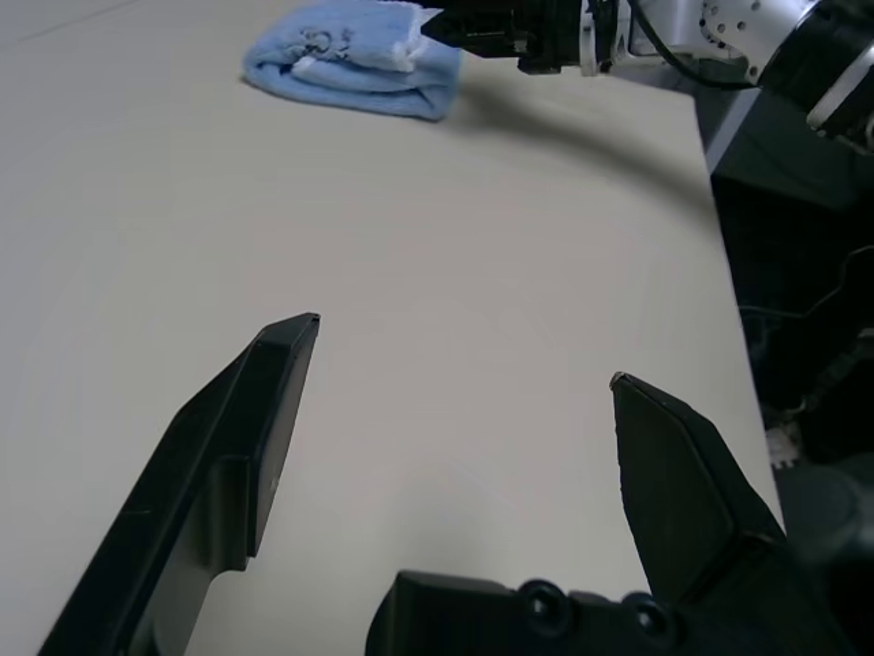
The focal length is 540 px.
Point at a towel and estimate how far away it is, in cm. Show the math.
Position in the image: (359, 62)
Endpoints: (261, 38), (460, 68)
Size in pixels = √((460 - 261)² + (68 - 38)²) = 201 px
True size ≈ 17.4 cm
Distance = focal length × true size / size in pixels = 540 × 17.4 / 201 = 46.7 cm
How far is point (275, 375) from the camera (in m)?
0.096
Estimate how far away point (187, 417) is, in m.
0.085
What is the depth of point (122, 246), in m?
0.298
